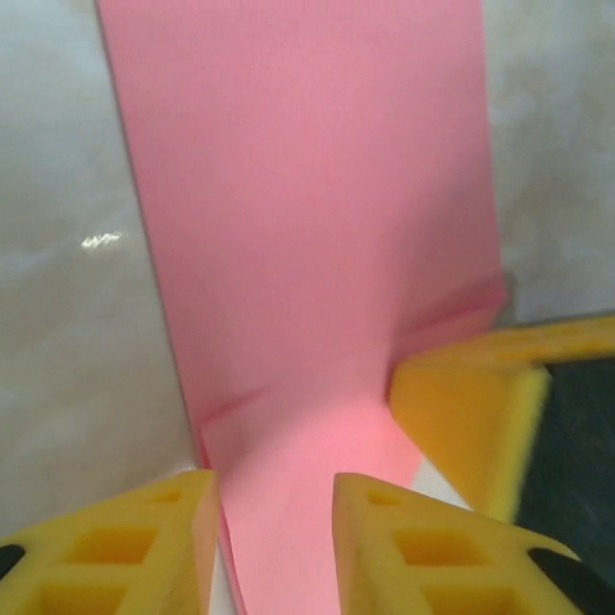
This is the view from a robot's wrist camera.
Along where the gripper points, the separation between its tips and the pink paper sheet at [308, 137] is 1.7 inches.
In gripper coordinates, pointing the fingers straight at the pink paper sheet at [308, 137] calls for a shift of 0.3 inches right and 2.3 inches up.
